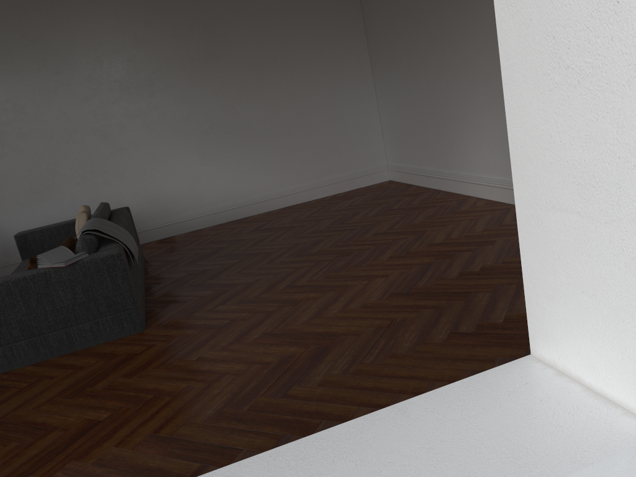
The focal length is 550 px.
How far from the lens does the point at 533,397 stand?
0.94 metres

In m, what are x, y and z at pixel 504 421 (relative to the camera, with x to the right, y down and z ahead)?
(0.30, 0.28, 0.89)

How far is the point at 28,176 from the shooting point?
691cm

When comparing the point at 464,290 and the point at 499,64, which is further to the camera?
the point at 499,64

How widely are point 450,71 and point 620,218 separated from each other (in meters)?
5.71

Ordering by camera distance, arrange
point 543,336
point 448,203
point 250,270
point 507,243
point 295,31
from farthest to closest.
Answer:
1. point 295,31
2. point 448,203
3. point 250,270
4. point 507,243
5. point 543,336

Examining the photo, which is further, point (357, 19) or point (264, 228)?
point (357, 19)

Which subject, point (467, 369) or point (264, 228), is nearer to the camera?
point (467, 369)

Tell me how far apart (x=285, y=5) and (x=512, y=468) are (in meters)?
7.59

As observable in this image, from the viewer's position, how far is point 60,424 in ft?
9.97

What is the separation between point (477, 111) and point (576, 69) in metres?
5.31

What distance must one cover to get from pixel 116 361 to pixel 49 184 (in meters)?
4.16

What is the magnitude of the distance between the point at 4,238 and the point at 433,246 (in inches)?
214

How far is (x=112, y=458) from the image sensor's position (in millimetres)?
2613

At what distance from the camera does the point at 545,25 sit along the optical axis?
0.81 m

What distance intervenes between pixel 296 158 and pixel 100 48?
2.87 metres

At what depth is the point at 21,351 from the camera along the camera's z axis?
3955mm

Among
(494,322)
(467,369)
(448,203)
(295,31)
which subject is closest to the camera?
(467,369)

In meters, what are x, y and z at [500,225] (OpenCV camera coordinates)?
(1.65, -0.22, 4.96)

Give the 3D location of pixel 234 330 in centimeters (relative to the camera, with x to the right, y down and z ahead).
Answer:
(-58, 56, 384)

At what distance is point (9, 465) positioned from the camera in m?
2.74

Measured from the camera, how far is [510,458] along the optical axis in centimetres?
81

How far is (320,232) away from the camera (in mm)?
6063
